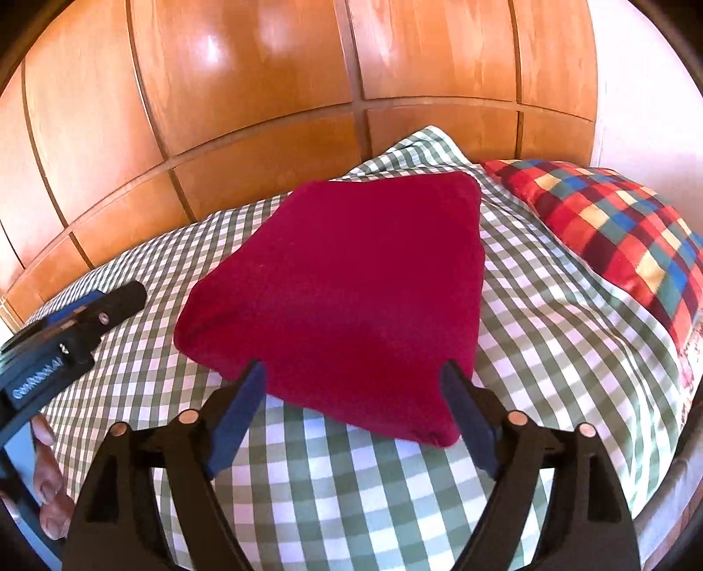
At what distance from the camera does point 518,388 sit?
0.164 metres

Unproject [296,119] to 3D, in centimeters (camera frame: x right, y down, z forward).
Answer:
(-8.9, -30.1, 39.6)

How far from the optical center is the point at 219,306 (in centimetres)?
18.0

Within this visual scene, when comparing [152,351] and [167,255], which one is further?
[167,255]

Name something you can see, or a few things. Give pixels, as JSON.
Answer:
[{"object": "multicoloured checked pillow", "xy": [615, 229]}]

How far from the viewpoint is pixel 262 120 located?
382 mm

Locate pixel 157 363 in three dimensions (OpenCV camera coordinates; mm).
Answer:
(-201, 75, 226)

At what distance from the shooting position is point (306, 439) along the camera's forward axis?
160 mm

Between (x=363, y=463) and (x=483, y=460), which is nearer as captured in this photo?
(x=483, y=460)

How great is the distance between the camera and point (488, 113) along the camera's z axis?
442 mm

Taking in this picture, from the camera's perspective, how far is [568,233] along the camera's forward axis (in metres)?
0.235

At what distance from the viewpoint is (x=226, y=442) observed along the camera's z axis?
0.069 meters

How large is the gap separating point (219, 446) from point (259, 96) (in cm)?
48.7

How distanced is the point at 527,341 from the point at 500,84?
566mm

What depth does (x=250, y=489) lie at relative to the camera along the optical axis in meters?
0.134

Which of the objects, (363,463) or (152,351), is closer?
(363,463)

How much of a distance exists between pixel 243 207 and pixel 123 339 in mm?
302

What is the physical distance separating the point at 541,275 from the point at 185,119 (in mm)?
586
